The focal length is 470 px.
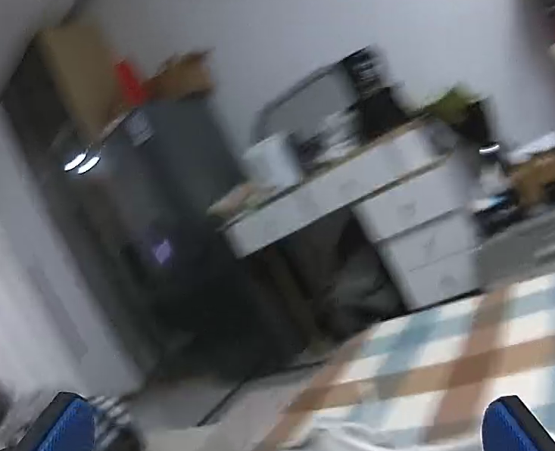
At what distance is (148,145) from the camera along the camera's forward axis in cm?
204.7

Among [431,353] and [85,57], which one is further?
[85,57]

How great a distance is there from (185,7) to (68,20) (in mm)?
1049

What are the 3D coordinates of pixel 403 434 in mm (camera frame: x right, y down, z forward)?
(132, 219, 440)

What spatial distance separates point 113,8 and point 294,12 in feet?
4.090

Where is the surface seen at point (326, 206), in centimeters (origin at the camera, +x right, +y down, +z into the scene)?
(18.3, -7.3, 172.4)

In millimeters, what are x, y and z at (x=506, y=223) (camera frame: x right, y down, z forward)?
(643, -14, 1195)

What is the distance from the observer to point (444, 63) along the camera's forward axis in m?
1.779

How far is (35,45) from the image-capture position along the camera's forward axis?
236.2 cm

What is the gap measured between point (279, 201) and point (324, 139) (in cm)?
30.6

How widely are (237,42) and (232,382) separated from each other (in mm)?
1725

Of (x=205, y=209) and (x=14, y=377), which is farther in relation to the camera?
(x=14, y=377)

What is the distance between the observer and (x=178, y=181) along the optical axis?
203.4 centimetres

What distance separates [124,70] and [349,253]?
61.30 inches

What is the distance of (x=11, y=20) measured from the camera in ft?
7.521

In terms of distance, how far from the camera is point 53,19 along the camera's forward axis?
8.531 feet

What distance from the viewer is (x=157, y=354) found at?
2686mm

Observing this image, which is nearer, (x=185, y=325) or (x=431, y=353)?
(x=431, y=353)

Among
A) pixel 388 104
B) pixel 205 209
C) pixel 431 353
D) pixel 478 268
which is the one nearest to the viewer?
pixel 431 353

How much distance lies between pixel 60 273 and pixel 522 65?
118.07 inches

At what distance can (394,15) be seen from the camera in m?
1.815

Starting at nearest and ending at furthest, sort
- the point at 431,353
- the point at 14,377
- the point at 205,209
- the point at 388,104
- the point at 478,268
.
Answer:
the point at 431,353
the point at 478,268
the point at 388,104
the point at 205,209
the point at 14,377

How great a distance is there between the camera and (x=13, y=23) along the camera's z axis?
2331 millimetres
